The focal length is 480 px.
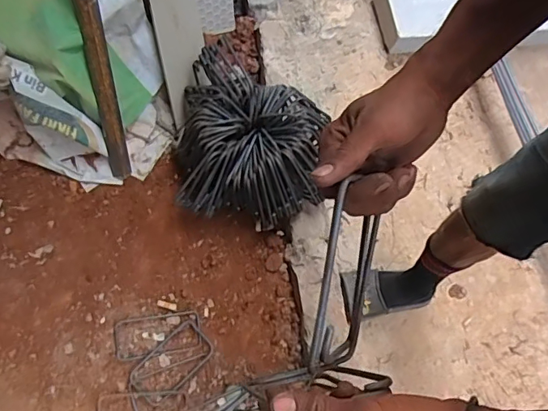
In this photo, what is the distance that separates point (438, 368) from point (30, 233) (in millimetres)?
895

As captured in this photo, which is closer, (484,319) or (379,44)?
(484,319)

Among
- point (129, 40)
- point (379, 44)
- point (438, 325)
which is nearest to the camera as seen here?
point (129, 40)

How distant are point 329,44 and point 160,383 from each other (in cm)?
98.0

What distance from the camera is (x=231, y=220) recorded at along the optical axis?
0.96m

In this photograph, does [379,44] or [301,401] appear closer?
[301,401]

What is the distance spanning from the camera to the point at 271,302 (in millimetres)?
909

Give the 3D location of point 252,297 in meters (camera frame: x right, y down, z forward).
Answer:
(-0.045, 0.172, 0.903)

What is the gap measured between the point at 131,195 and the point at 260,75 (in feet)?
1.35

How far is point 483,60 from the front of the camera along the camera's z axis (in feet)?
1.28

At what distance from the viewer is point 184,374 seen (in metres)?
0.83

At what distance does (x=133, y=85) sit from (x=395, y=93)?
688 millimetres

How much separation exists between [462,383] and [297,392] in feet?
2.88

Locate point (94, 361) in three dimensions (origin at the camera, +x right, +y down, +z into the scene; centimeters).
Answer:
(-31.4, 27.1, 80.1)

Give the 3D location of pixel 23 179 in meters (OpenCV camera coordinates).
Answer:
(-0.508, -0.052, 0.917)

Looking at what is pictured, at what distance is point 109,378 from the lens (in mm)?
801

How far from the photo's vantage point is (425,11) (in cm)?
133.2

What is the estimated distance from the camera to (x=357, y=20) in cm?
139.3

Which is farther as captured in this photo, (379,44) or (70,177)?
(379,44)

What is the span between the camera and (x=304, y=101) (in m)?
0.87

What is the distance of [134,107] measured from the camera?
3.084 ft

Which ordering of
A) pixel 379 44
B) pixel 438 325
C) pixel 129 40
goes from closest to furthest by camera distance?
1. pixel 129 40
2. pixel 438 325
3. pixel 379 44

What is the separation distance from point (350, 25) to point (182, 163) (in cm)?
72.9
